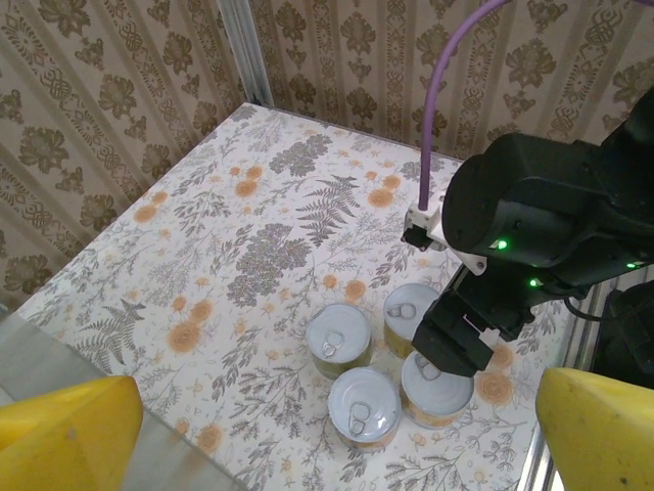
If the two vertical halves of the frame changed places, would the pale lid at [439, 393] be found to the left of the centre line? Answer: yes
Reading the camera's view from left to right, is the gripper reached after the pale lid? Answer: no
